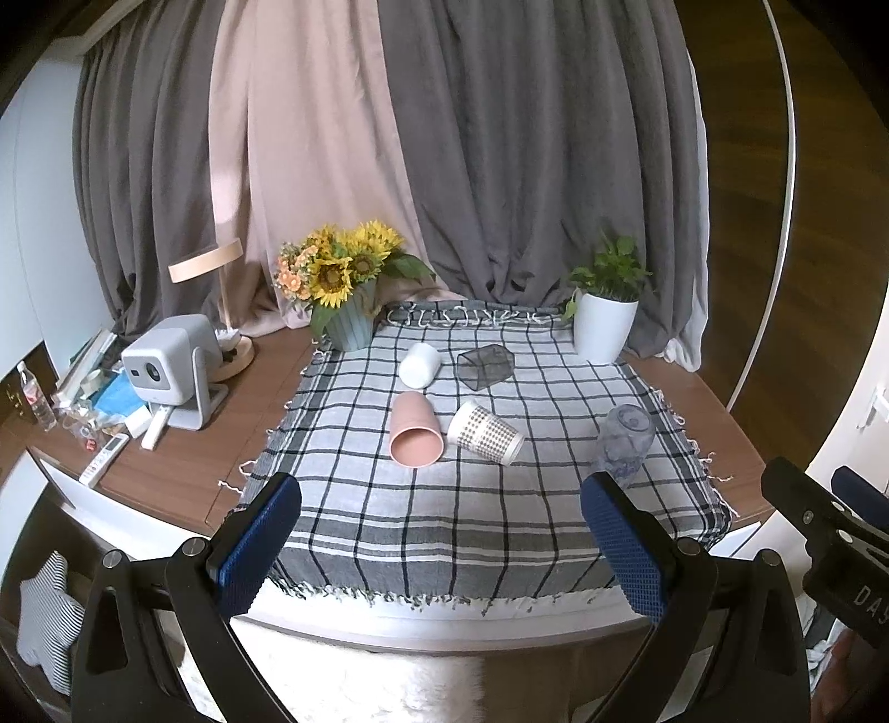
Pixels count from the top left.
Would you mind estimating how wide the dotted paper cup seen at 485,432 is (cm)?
It's about 6.1cm across.
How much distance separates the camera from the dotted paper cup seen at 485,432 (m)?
The camera is 0.453m from the dotted paper cup seen at 485,432.
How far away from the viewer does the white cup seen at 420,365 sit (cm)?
Somewhere near 60.1cm.
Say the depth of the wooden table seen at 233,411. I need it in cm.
That's 57.7cm.
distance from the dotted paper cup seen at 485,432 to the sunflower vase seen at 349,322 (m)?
~0.400m
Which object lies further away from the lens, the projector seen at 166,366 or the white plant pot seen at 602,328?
The white plant pot is farther.
